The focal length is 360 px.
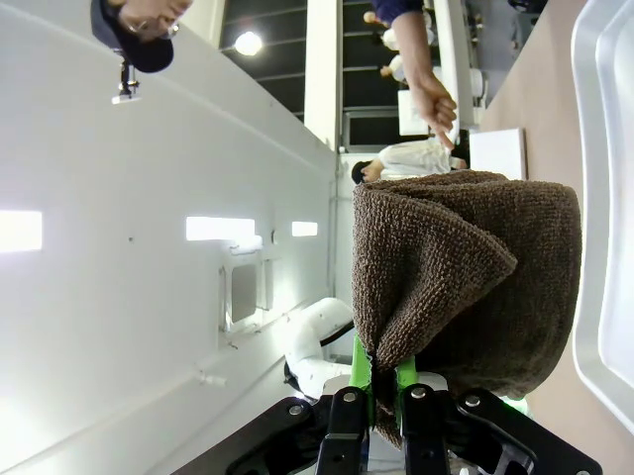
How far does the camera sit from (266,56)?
548.0 centimetres

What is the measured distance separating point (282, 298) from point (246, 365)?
1.055 meters

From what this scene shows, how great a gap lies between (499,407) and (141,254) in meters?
2.327

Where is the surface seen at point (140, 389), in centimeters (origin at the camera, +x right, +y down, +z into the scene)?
(-110.8, 91.1, 203.1)

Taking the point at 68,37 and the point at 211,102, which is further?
the point at 211,102

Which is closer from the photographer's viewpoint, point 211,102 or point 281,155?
point 211,102

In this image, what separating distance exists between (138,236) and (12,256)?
89.3 cm

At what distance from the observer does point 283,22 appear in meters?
5.375

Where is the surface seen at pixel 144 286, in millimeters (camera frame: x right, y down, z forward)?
(-1070, 244, 2130)

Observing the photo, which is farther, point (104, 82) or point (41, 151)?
point (104, 82)

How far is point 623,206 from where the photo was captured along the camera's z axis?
0.238 metres

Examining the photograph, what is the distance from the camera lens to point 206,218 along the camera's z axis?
279.8 cm

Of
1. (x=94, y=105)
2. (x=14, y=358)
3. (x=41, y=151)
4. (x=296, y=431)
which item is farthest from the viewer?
(x=94, y=105)

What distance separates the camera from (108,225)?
1.849 meters

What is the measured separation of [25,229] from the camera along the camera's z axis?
1317 mm

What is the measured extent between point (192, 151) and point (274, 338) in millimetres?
2330

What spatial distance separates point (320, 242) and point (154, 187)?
11.747 feet

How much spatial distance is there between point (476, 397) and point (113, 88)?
7.615 ft

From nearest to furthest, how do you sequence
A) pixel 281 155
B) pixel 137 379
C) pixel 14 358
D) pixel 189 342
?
pixel 14 358 → pixel 137 379 → pixel 189 342 → pixel 281 155

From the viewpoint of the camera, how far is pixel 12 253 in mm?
1248

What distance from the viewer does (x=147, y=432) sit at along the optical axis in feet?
6.700

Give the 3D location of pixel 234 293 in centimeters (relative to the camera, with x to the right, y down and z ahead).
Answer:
(-70.5, 41.0, 320.9)

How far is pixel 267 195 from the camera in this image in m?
3.831
